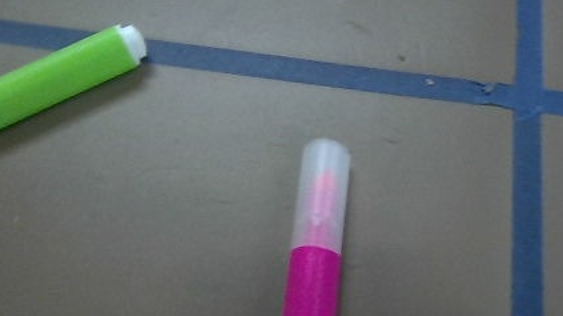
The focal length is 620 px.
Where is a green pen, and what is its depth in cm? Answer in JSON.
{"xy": [109, 54], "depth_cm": 20.8}
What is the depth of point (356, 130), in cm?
21.4
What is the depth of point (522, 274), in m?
0.194
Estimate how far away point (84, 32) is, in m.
0.227
